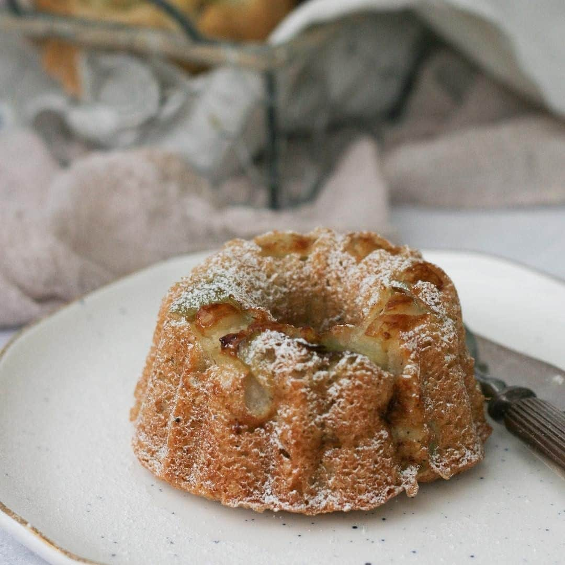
Relative to the camera, the mini bundt cake @ (309, 375) sits at a depth of 35.5 centimetres.
Judging by eye, the spot at (279, 352) is 35.7 centimetres from the camera.
The camera sees the spot at (195, 388) at a depth of 36.9 centimetres.
From the lens, the spot at (453, 390) is about 37.1 centimetres away.
From where the picture was taken, the spot at (399, 442) is about 36.4 centimetres away.
Taking depth into account, the mini bundt cake @ (309, 375) and the spot at (195, 388) are 3.5 centimetres apart.
A straight line from the spot at (399, 442) to the spot at (453, 390) would be 2.2 centimetres long.
